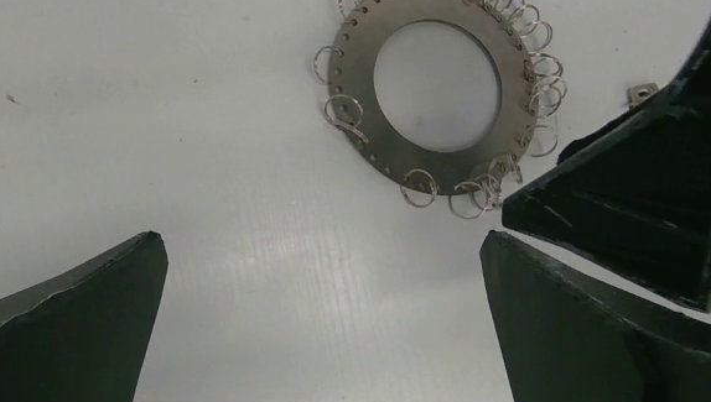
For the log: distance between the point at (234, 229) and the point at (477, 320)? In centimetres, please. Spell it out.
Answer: Fourteen centimetres.
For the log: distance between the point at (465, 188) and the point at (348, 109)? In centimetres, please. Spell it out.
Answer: Eight centimetres.
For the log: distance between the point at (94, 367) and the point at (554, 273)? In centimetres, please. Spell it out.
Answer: Nine centimetres.
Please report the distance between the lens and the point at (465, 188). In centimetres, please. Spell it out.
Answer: Thirty-one centimetres.
